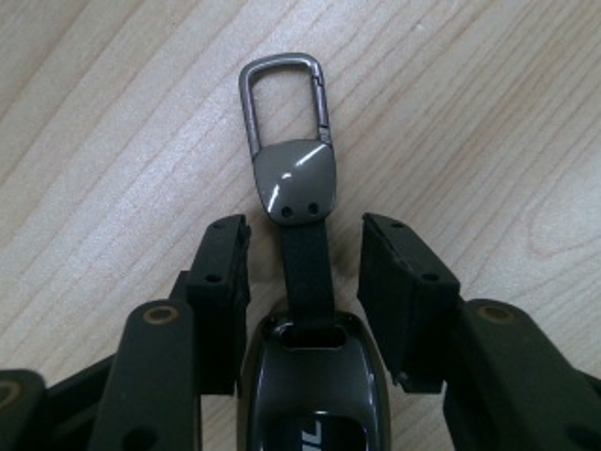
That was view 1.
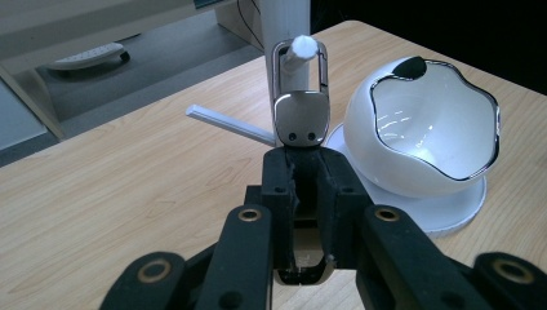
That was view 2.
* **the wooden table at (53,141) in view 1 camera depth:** 10.6 cm
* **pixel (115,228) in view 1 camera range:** 11.1 cm
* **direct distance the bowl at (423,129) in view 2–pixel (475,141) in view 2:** 5.1 cm
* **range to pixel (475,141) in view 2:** 26.0 cm
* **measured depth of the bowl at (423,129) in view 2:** 30.1 cm
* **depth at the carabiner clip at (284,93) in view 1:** 10.8 cm
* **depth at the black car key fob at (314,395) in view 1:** 10.2 cm
